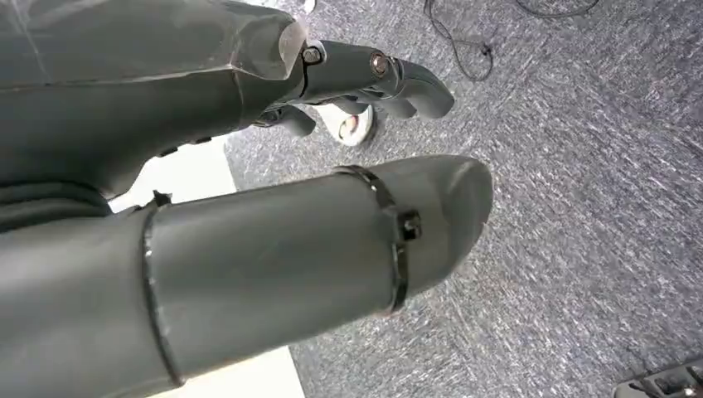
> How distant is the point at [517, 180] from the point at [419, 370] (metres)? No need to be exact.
around 0.46 m
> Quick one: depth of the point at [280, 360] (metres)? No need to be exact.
around 1.24 m
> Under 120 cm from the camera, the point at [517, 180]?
yes
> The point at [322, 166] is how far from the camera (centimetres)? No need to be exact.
around 111 cm
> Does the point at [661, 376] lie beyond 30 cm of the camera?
yes
